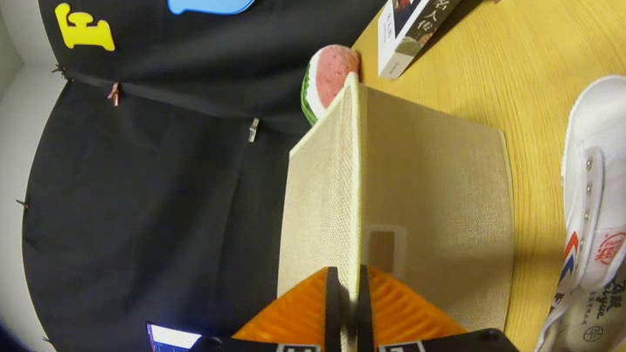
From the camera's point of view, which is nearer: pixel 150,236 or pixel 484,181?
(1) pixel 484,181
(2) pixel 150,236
1
